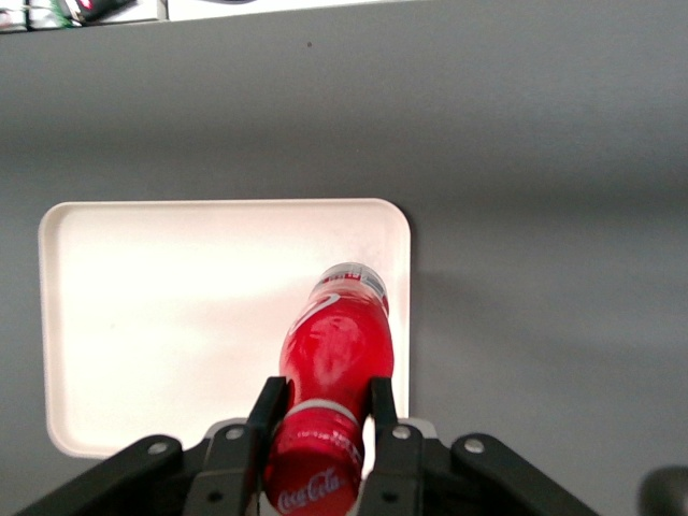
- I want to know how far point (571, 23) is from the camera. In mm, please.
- approximately 365 millimeters
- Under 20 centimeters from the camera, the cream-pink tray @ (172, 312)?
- no
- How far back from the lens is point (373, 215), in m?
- approximately 0.391 meters
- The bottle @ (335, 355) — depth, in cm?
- approximately 14.9 centimeters
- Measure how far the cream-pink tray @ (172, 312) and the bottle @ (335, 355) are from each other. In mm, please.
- approximately 321 millimeters
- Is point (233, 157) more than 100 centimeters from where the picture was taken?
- no
